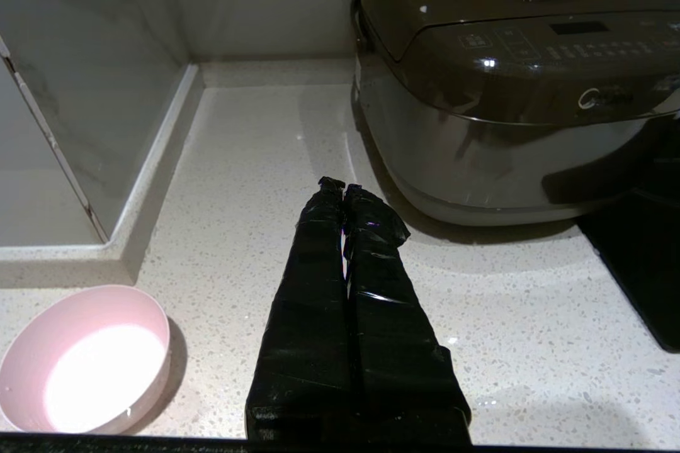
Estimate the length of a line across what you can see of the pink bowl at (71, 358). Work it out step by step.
True size ≈ 11.7 cm
Edge pixels: (4, 356), (170, 361)
Size in pixels = √((170 - 4)² + (361 - 356)²) = 166 px
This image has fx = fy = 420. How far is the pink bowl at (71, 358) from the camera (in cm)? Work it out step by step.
Depth = focal length · true size / size in pixels = 420 · 11.7 / 166 = 29.6 cm
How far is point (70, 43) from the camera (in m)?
0.295
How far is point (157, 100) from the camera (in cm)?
47.4
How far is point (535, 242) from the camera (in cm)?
40.1
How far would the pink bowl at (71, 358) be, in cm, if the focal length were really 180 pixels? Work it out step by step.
Depth = focal length · true size / size in pixels = 180 · 11.7 / 166 = 12.7 cm
